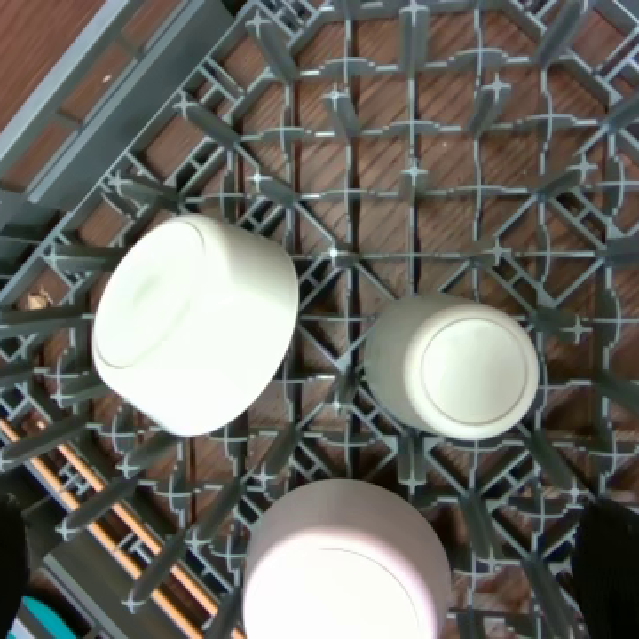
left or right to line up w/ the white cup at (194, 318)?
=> left
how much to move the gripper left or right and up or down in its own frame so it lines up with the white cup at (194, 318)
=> 4.8 cm to the left and 3.8 cm down
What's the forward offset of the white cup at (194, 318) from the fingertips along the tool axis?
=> approximately 16.6 cm
